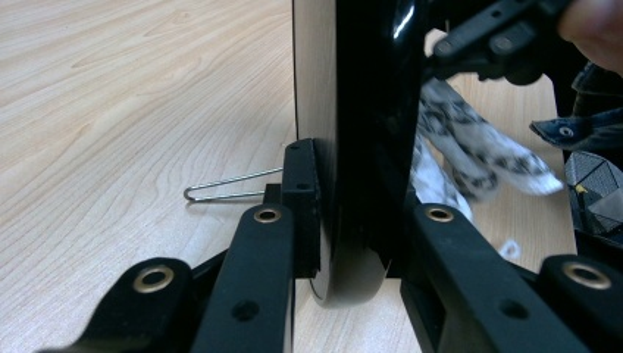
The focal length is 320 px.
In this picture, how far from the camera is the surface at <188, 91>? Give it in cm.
26.7 centimetres
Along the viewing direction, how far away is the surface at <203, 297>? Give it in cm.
6.8 centimetres
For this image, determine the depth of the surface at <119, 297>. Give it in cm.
5.6 centimetres
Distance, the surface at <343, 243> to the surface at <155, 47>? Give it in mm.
302 millimetres
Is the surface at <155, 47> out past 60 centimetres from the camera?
no
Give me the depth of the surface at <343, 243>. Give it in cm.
7.8 centimetres
